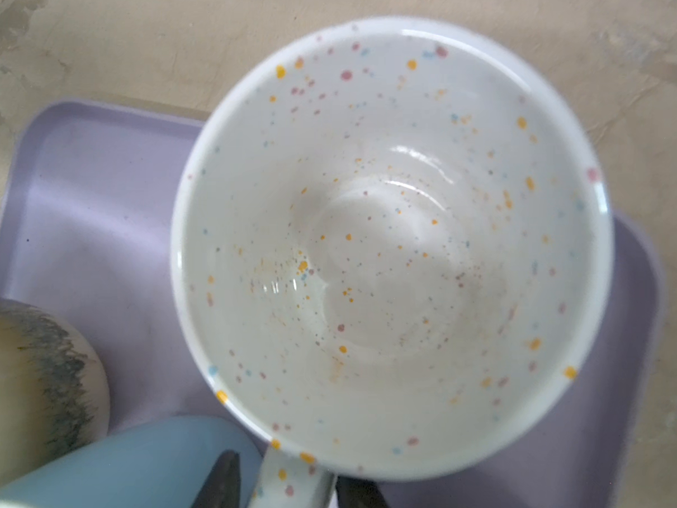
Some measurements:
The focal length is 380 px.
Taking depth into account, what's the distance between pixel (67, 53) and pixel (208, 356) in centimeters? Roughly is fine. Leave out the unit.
23
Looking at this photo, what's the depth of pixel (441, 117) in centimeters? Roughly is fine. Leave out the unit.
10
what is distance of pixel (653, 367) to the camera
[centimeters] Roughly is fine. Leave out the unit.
16
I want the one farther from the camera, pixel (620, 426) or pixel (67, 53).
pixel (67, 53)
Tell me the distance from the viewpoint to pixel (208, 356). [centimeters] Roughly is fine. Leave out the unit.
8
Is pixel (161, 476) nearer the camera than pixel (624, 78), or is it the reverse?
pixel (161, 476)
